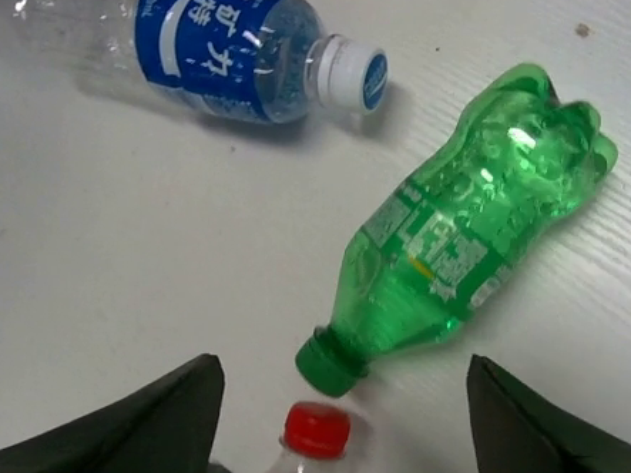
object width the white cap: 3 centimetres.
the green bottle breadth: 6 centimetres.
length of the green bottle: 16 centimetres.
